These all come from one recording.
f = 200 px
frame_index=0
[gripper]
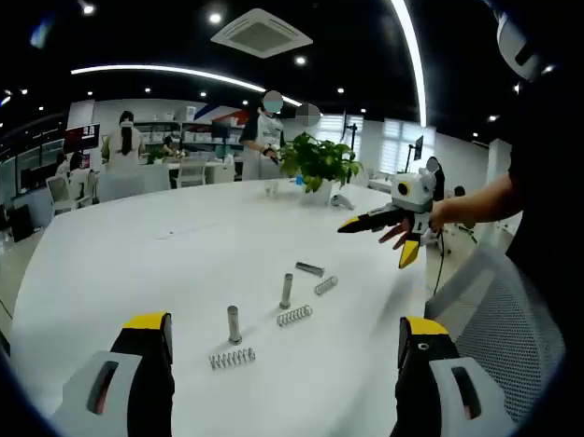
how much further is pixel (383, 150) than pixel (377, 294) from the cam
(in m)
4.09
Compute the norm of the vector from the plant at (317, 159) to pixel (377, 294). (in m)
0.66
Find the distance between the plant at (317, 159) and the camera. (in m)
0.84
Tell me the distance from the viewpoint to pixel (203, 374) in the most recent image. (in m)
0.14
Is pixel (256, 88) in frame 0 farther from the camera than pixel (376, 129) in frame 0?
no
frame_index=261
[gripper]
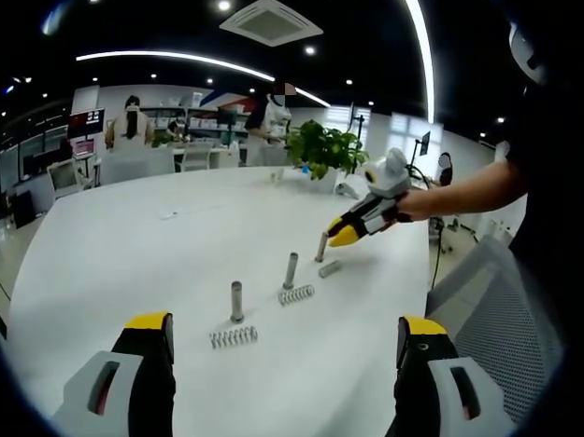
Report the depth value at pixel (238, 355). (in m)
0.16
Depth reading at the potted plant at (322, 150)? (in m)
0.83
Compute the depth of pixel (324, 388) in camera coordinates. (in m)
0.14
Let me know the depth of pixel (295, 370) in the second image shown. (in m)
0.16
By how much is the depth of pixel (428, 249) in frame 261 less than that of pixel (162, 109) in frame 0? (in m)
2.97
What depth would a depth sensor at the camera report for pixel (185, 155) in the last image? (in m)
2.49
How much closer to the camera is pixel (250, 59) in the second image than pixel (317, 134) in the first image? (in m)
1.94
